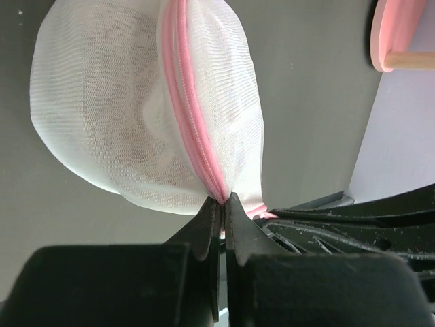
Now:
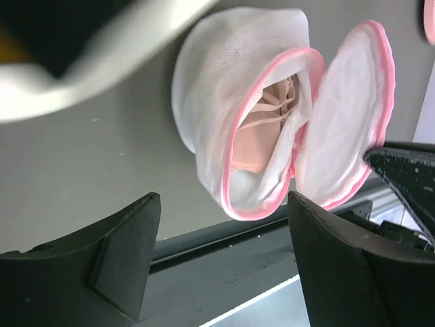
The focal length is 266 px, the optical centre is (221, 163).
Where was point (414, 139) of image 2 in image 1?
[357, 161]
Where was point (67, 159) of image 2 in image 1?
out of view
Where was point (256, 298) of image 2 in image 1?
out of view
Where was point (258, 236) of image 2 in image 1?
hidden
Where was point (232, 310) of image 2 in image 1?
out of view
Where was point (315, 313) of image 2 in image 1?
on the gripper
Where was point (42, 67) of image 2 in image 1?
out of view
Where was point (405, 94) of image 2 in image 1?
[351, 116]
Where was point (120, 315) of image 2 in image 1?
on the gripper
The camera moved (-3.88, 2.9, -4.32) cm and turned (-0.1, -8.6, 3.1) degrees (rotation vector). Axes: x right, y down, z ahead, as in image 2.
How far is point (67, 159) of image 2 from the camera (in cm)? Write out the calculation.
In image 1: out of view, so can't triangulate
Depth ≈ 23.3 cm
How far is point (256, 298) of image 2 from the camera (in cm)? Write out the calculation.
In image 1: out of view, so can't triangulate
Depth ≈ 44.1 cm
